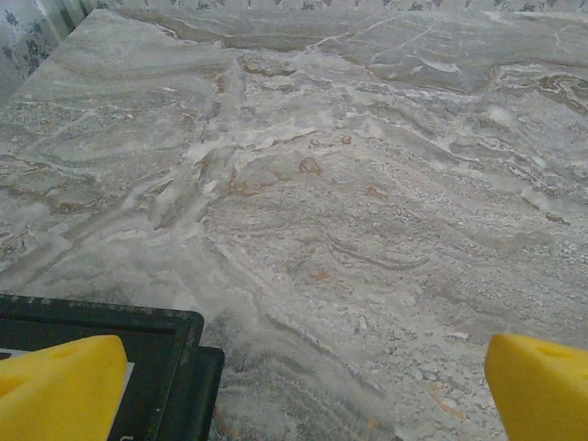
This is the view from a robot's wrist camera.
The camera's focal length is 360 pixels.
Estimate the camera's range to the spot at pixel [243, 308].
approximately 16.8 centimetres

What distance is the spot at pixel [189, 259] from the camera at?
approximately 18.4 centimetres

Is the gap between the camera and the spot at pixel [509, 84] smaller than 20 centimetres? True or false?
false

